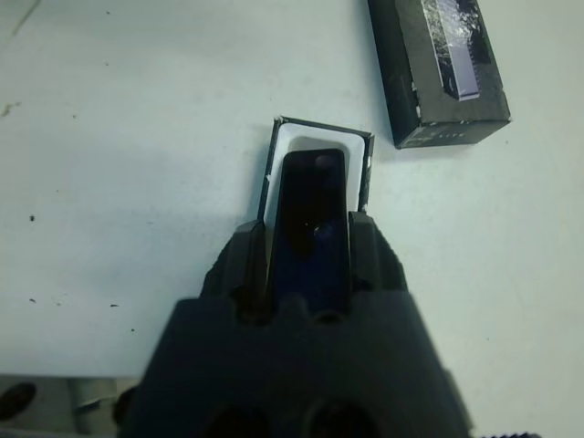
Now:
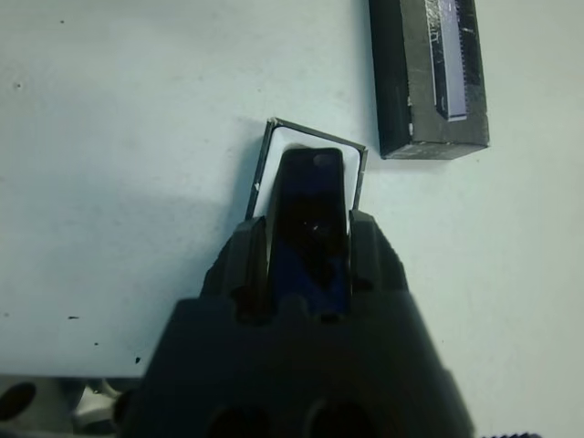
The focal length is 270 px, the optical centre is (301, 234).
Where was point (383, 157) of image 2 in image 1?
[398, 147]
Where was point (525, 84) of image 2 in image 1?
[548, 63]
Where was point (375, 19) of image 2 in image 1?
[376, 23]
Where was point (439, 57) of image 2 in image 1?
[441, 44]
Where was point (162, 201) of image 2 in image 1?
[188, 201]
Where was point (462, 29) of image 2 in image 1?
[464, 16]
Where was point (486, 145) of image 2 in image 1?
[508, 120]
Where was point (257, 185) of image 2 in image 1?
[267, 176]
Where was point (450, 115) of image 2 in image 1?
[460, 94]
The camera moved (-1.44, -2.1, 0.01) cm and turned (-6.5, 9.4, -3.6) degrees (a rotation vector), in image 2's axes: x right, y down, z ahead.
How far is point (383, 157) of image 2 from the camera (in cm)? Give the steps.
In image 1: (398, 147)
Lens distortion: small
With the camera's turn undone = (398, 147) rotated by (6.5, -9.4, 3.6) degrees = (359, 122)
Disparity in y = 122 − 157 = -35 px
Pixels from centre = 122 − 234 = -112 px
Depth = (focal length × move down − pixels from centre × move ahead) / disparity = (270 × (-2.1) − (-112) × 0.01) / (-35) = (-567 − (-1.12)) / (-35) = -565.88 / (-35) = 16.2 cm
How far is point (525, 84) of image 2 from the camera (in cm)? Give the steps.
In image 1: (548, 63)
Lens distortion: too large to triangulate
Depth ≈ 19.5 cm
